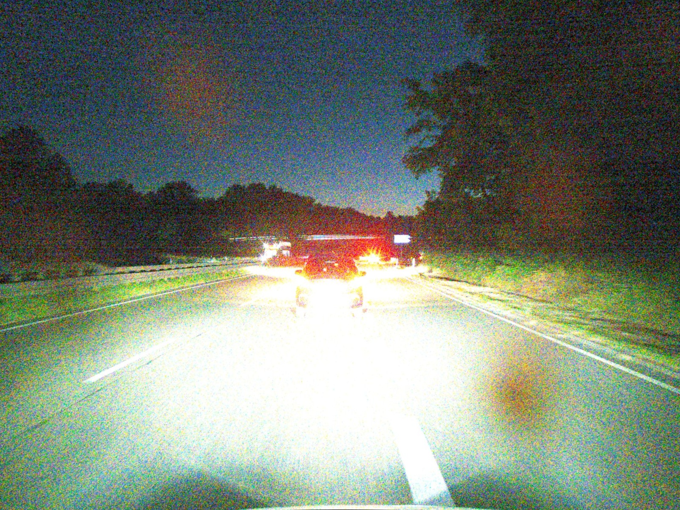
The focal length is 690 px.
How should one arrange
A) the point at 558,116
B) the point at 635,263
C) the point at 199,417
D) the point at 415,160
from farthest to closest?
the point at 415,160, the point at 558,116, the point at 635,263, the point at 199,417

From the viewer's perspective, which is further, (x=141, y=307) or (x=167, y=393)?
(x=141, y=307)

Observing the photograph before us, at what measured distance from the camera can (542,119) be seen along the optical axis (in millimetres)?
22670

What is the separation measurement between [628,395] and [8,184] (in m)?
70.7

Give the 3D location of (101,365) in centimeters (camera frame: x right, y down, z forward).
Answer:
(-325, 144, 935)

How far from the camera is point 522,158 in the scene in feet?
87.4

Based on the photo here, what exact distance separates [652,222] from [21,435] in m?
16.7

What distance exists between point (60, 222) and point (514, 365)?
66.4 meters

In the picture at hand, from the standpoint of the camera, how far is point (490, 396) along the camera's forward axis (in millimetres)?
7625

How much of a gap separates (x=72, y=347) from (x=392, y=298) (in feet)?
49.9

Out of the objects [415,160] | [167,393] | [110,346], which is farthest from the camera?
[415,160]

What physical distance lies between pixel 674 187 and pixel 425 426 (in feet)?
36.4

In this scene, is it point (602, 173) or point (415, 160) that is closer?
point (602, 173)

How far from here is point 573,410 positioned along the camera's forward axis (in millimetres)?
6987

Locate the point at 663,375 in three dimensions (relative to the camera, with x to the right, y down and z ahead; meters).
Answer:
(4.25, 1.50, 9.02)

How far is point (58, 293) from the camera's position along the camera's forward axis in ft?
57.9

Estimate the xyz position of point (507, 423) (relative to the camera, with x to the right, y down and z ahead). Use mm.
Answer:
(1565, 1501, 6406)

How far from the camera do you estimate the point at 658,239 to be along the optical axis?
17957 millimetres

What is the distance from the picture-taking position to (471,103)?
3395cm

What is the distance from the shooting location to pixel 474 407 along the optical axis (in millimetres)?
7087

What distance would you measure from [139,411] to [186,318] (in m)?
9.72

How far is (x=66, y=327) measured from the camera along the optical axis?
46.4 ft

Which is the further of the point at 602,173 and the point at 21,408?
the point at 602,173
